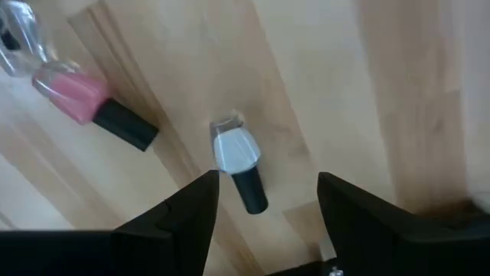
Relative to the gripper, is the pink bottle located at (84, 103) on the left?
yes
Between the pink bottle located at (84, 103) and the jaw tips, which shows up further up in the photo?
the pink bottle located at (84, 103)
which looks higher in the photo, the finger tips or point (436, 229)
the finger tips
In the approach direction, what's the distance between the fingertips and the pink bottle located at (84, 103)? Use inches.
approx. 1.0 inches
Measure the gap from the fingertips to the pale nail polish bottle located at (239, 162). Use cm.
approx. 2.9 centimeters
